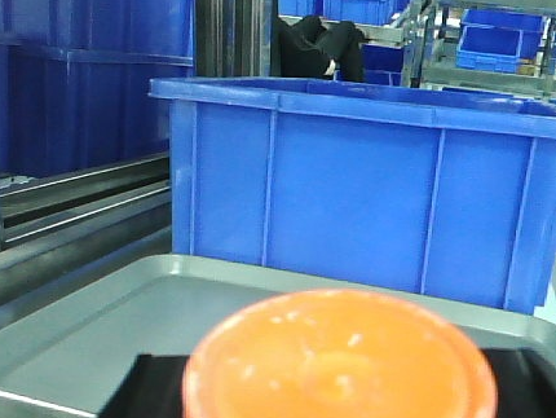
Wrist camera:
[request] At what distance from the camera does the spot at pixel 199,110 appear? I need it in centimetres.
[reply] Maybe 53.6cm.
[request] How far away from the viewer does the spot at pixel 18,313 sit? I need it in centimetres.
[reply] Approximately 48.2cm.
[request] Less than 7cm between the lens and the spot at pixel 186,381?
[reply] No
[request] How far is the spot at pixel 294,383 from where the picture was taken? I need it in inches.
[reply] 3.5in from the camera.
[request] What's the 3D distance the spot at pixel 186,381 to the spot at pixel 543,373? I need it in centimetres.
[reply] Close to 5.3cm.
